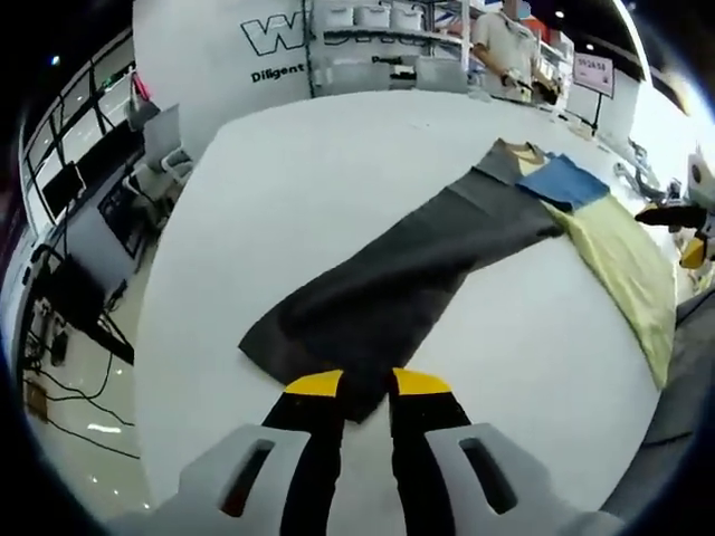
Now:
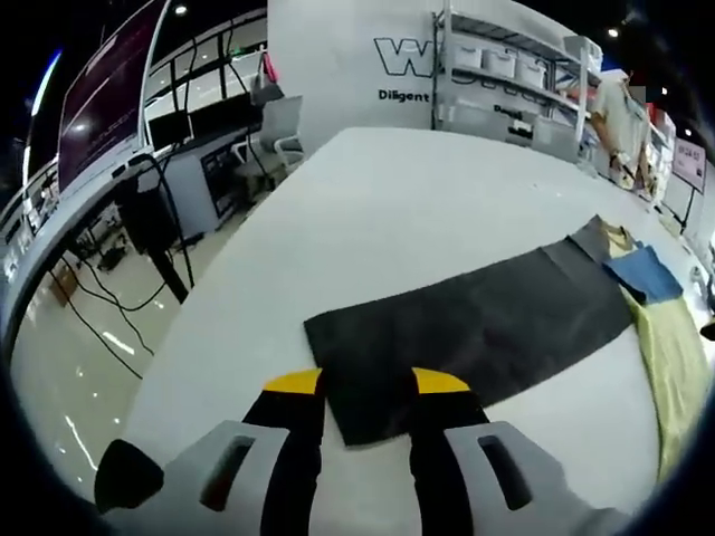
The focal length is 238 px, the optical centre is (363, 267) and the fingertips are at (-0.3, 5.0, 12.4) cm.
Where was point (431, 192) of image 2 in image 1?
[324, 164]
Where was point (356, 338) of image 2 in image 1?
[294, 341]
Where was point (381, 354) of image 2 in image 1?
[321, 347]
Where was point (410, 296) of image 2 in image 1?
[327, 277]
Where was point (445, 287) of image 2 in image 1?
[359, 260]
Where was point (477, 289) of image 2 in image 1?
[391, 249]
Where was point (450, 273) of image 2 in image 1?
[362, 244]
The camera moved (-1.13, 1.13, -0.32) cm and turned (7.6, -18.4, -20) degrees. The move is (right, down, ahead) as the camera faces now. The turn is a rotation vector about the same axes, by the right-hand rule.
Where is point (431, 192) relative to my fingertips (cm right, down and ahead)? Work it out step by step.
In image 1: (324, 164)
Lens distortion: too large to triangulate
Depth ≈ 31.6 cm
Right of the camera ≈ 9.7 cm
Down from the camera ≈ -10.6 cm
Offset = (right, down, depth) - fingertips = (9.7, -10.6, 31.6) - (-0.3, 5.0, 12.4) = (10.0, -15.6, 19.2) cm
Would the fingertips close on that exact spot? no
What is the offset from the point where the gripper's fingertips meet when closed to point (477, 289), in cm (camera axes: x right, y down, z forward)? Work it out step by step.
In image 1: (391, 249)
Lens distortion: too large to triangulate
Depth ≈ 17.3 cm
Right of the camera ≈ 9.1 cm
Down from the camera ≈ 1.8 cm
Offset = (right, down, depth) - fingertips = (9.1, 1.8, 17.3) - (-0.3, 5.0, 12.4) = (9.4, -3.2, 4.9) cm
Would the fingertips close on that exact spot? no
